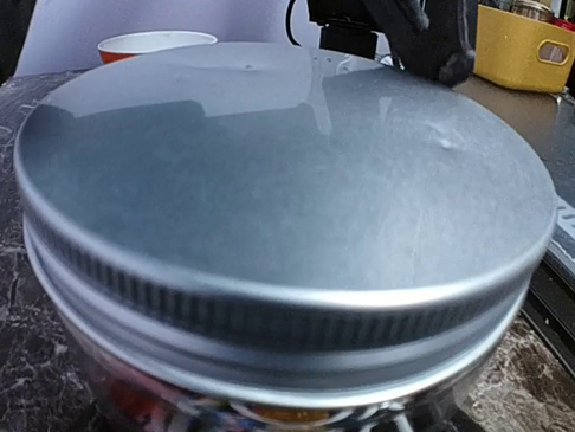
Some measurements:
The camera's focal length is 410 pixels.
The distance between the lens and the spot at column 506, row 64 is 53.0 cm.
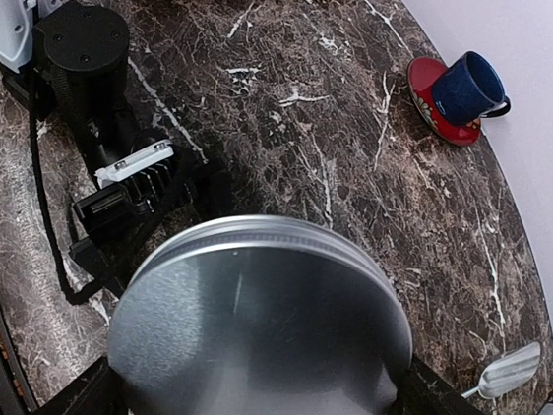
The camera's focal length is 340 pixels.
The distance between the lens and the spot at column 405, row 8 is 53.5 cm.
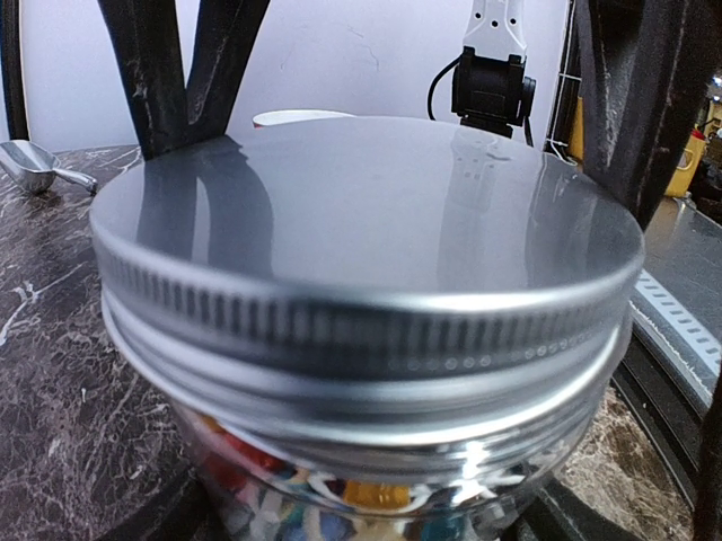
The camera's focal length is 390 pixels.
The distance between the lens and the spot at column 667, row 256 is 29.7 cm.
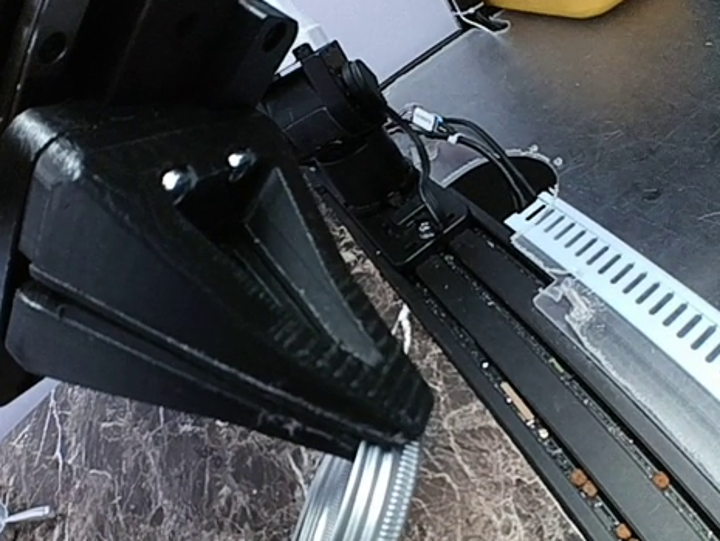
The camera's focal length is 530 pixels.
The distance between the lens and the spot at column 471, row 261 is 35.7 cm.
